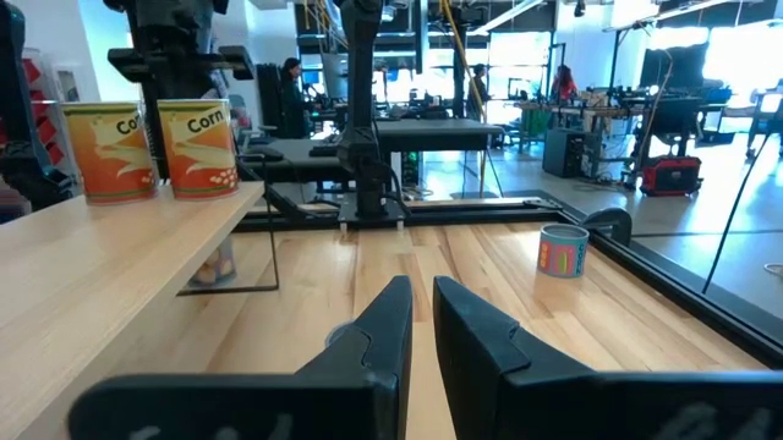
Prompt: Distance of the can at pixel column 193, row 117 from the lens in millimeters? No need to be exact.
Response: 381 mm from the camera.

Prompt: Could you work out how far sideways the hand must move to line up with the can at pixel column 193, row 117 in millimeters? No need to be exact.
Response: About 203 mm left.

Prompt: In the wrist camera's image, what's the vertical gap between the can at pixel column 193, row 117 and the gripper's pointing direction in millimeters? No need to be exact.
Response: Go 16 mm up.

